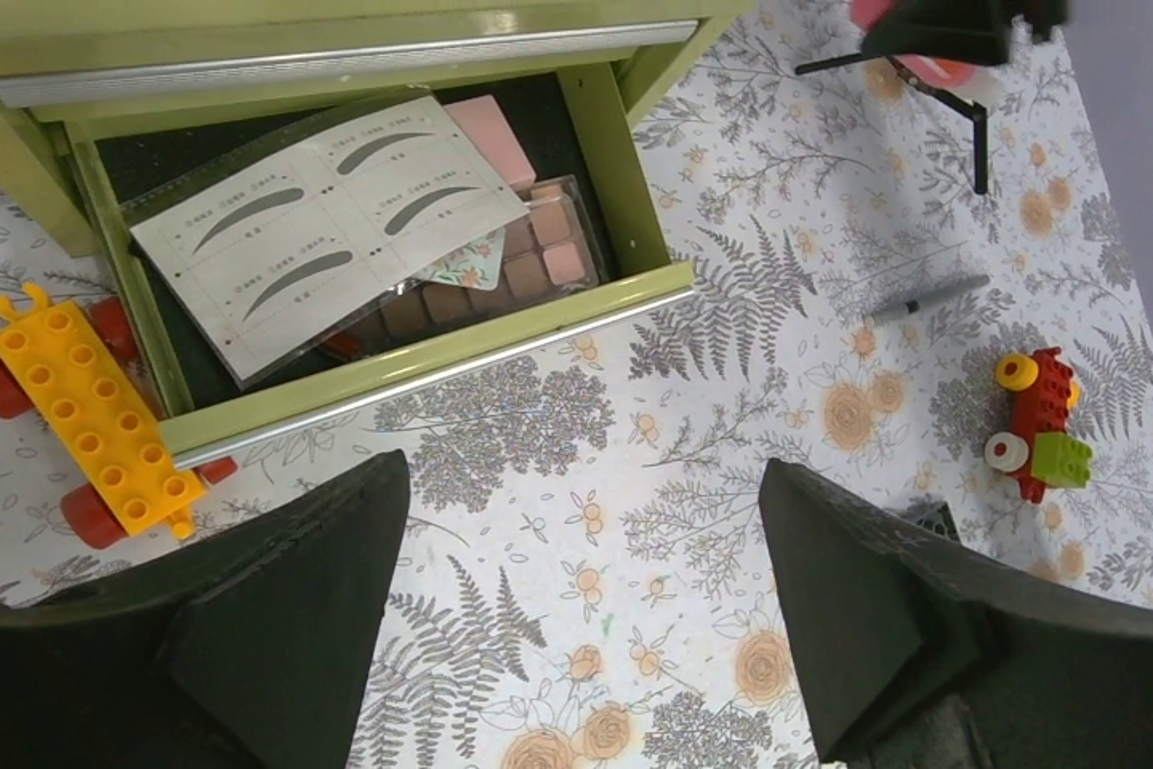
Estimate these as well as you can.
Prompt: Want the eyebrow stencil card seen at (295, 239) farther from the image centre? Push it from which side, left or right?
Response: Right

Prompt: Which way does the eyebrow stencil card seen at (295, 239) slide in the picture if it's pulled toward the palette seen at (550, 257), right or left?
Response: Right

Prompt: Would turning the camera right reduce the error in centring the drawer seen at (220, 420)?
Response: No

